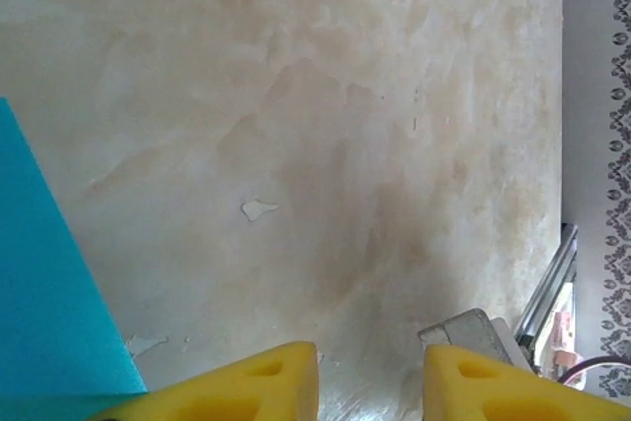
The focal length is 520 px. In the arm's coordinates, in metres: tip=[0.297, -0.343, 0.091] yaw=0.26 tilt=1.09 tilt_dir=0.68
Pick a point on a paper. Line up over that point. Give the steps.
Paper: pixel (4, 252)
Where the gripper would land: (115, 300)
Offset right in the image ≈ -0.025 m
Offset up in the image ≈ 0.017 m
Image right, in the arm's axes = (cos(yaw), sin(yaw)) = (cos(0.26), sin(0.26)) = (0.966, 0.257)
Image up, in the arm's axes = (-sin(yaw), cos(yaw)) = (-0.257, 0.966)
Move = offset right × image right + offset up × image up = -0.025 × (0.966, 0.257) + 0.017 × (-0.257, 0.966) = (-0.029, 0.010) m
Goal = tip + move = (0.297, -0.343) + (-0.029, 0.010) = (0.268, -0.333) m
Length of the move = √((-0.029)² + 0.010²) = 0.031 m
Lined up already (within 0.02 m)? 0.031 ≥ 0.02, so no
